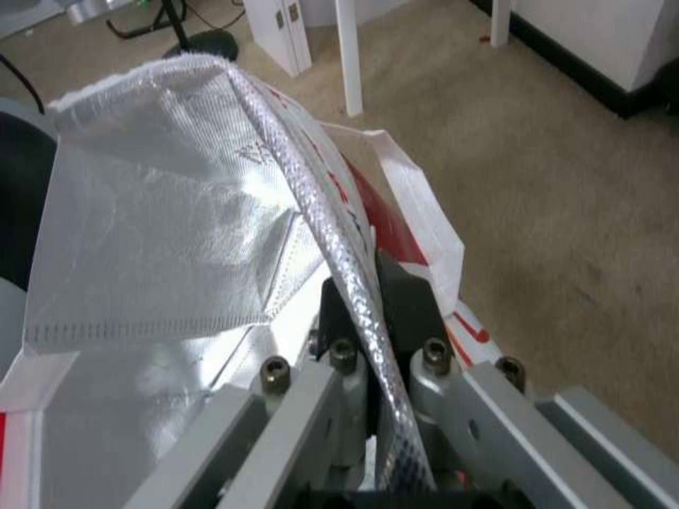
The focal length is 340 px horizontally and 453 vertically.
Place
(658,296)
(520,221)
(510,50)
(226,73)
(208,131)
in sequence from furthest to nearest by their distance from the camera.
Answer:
1. (510,50)
2. (520,221)
3. (658,296)
4. (208,131)
5. (226,73)

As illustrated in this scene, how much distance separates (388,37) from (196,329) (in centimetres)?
131.1

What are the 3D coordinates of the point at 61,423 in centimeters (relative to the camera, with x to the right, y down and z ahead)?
(-15.9, 7.1, 19.6)

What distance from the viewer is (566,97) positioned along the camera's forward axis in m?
0.938

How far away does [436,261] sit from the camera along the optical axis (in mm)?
191

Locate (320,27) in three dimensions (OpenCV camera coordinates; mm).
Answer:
(-76, -753, 1472)

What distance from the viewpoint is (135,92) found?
14.1 cm

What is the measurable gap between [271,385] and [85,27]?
280.7cm

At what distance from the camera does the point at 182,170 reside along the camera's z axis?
7.28 inches

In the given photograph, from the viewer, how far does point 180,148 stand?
0.170 metres

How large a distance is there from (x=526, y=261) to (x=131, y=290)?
0.746 m

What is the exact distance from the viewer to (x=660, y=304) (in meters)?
0.630

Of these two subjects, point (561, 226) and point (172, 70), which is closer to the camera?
point (172, 70)

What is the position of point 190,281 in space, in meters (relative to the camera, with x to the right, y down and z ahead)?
(-0.093, 0.011, 0.216)

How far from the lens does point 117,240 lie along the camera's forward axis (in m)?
0.193

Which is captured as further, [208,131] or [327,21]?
[327,21]

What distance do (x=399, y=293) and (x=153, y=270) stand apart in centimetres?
16.0

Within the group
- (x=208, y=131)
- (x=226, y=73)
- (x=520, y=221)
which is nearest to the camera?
(x=226, y=73)

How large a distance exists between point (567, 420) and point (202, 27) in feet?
6.617

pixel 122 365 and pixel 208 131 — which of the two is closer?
pixel 208 131

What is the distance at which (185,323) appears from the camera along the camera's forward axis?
0.729 feet

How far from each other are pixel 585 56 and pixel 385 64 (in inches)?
23.72

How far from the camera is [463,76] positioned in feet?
3.566
